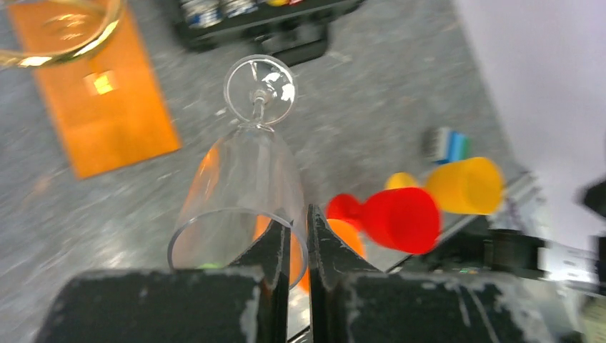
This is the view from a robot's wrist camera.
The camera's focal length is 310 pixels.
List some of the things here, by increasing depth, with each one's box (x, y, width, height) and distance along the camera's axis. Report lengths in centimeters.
1. orange board: [9, 1, 171, 177]; 37.6 cm
2. red plastic cup: [360, 187, 81, 67]; 38.9 cm
3. yellow plastic cup: [424, 157, 81, 58]; 44.8 cm
4. black plastic case: [162, 0, 202, 66]; 49.9 cm
5. red plastic cup: [326, 194, 37, 38]; 51.2 cm
6. yellow plastic cup: [384, 172, 35, 18]; 57.4 cm
7. blue and white block: [423, 126, 47, 38]; 59.0 cm

